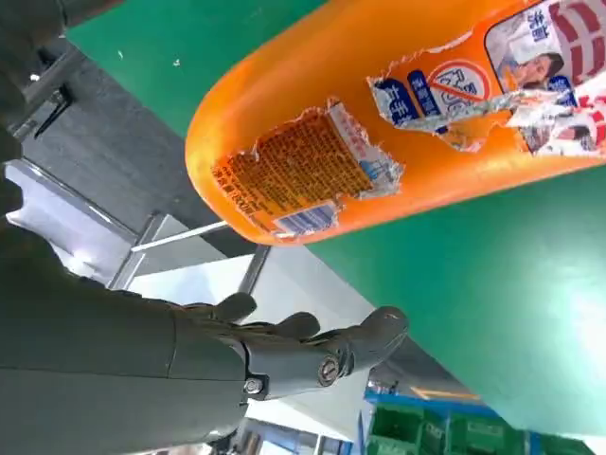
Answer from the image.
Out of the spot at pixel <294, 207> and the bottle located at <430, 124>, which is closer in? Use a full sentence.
The spot at pixel <294, 207> and the bottle located at <430, 124> differ in depth, and the closer of them is the bottle located at <430, 124>.
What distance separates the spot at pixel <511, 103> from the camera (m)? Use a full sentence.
Measured from the camera, the spot at pixel <511, 103> is 0.107 m away.
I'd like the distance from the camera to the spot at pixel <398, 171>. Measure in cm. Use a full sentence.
In camera coordinates, the spot at pixel <398, 171> has a depth of 13.3 cm.
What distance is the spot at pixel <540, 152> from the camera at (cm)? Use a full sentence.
The estimated depth of the spot at pixel <540, 152> from the camera is 11.4 cm.
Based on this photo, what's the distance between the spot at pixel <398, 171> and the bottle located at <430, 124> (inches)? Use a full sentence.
The segment joining the spot at pixel <398, 171> and the bottle located at <430, 124> has a length of 0.8 in.
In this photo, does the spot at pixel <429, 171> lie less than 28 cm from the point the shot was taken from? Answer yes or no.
Yes.
